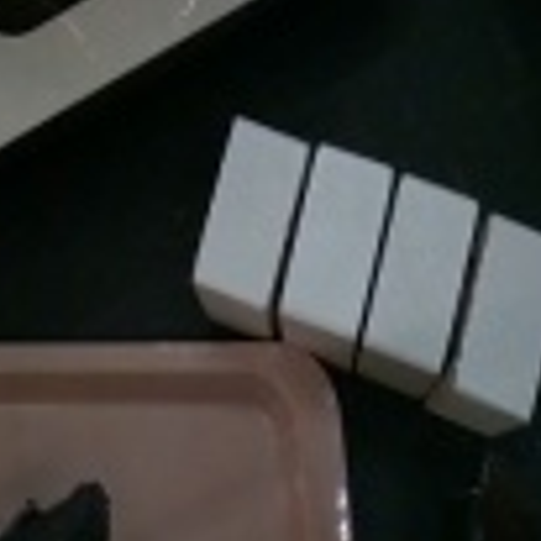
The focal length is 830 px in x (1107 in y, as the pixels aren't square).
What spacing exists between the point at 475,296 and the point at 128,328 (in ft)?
0.340

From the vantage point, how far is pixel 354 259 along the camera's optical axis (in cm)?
22.3

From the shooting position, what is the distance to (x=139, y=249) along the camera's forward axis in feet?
0.852

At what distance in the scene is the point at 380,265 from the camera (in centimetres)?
22.2

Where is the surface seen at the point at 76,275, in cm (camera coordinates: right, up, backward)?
(-6.1, -0.1, -25.8)

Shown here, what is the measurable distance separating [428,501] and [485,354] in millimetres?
43

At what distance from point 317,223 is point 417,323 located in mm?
33

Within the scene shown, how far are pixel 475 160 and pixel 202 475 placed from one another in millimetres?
112

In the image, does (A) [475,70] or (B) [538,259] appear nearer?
(B) [538,259]

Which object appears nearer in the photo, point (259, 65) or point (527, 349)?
point (527, 349)

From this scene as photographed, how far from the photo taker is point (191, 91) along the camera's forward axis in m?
0.271

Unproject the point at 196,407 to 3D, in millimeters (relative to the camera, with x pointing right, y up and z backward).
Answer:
(-23, -31, -251)

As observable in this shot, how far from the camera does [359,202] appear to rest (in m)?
0.226

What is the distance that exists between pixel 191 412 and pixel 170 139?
2.59 inches

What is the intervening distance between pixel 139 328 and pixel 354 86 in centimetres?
8.9

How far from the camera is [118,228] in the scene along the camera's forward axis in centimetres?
26.1

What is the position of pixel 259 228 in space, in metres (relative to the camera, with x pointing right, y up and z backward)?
(-0.003, 0.008, -0.226)

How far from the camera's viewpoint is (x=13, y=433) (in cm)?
25.0

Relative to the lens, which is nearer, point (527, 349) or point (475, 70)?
point (527, 349)

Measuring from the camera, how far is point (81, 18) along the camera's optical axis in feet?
0.783

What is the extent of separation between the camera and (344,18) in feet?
0.905
